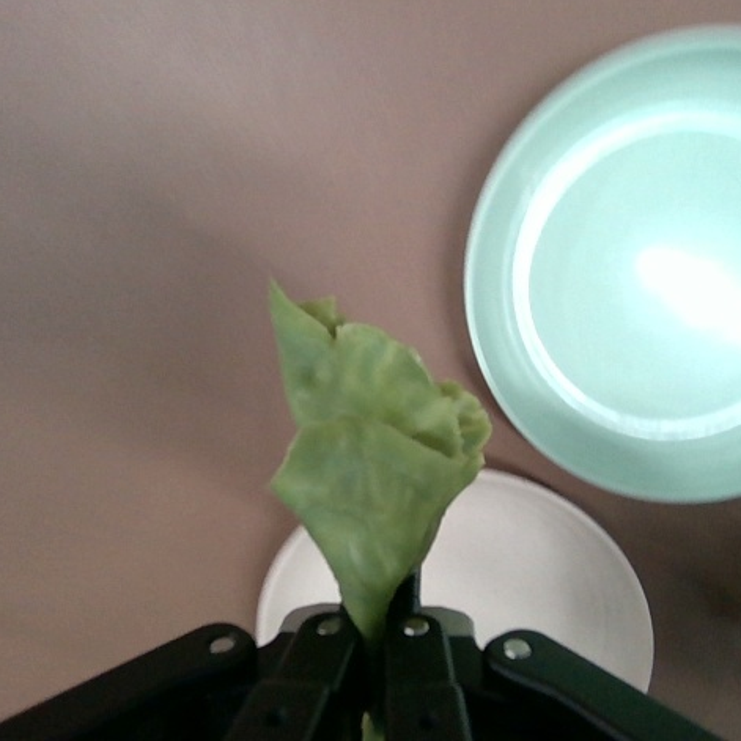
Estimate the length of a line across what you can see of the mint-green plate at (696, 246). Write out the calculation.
Real span ≈ 20.1 cm
Edges: (695, 29), (695, 501)
Span in the image = 501 - 29 = 472 px
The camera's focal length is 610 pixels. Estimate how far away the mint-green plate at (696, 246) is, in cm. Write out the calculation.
Depth = focal length × real span / span in the image = 610 × 20.1 / 472 = 26.0 cm
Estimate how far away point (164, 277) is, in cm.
29.8
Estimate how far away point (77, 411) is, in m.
0.316
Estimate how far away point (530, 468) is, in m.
0.306
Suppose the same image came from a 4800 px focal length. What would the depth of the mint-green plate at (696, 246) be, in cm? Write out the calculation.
Depth = focal length × real span / span in the image = 4800 × 20.1 / 472 = 204.4 cm
